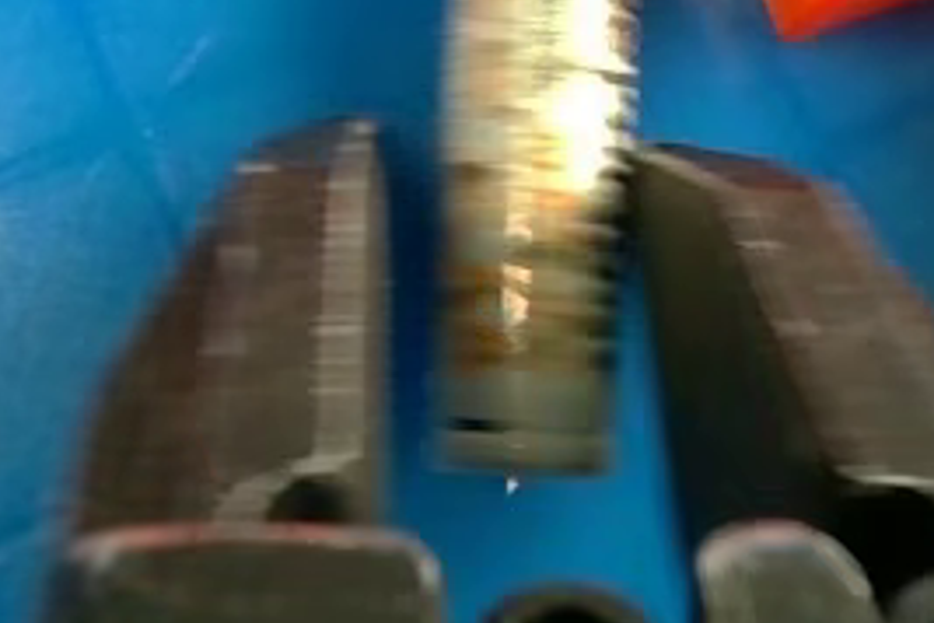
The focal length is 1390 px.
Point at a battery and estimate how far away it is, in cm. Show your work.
Location: (536, 152)
Opposite edges: (439, 149), (628, 158)
Span in the image = sqrt((628 - 439)**2 + (158 - 149)**2) = 189 px
Physical span ~ 1.4 cm
Depth = focal length * physical span / span in the image = 1390 * 1.4 / 189 = 10.3 cm
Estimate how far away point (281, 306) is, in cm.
7.9
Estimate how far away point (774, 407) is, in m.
0.07
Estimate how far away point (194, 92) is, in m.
0.12
